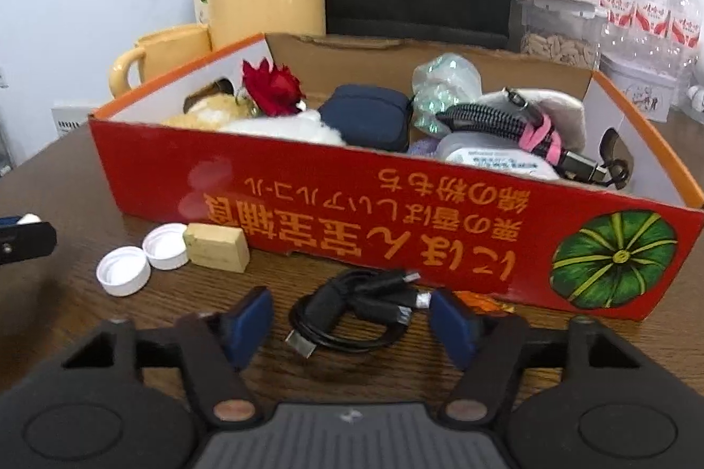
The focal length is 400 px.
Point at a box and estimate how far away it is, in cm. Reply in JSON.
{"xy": [559, 245], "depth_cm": 14.5}
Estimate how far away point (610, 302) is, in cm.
15.3
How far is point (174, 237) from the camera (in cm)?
20.2
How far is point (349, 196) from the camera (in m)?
0.164
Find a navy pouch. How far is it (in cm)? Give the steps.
Position in the image: (370, 116)
Opposite edges: (319, 108), (409, 123)
Size in pixels = sqrt((409 - 319)^2 + (123 - 108)^2) = 91 px
True size: about 6.3 cm
Depth = focal length * true size / size in pixels = 400 * 6.3 / 91 = 27.7 cm
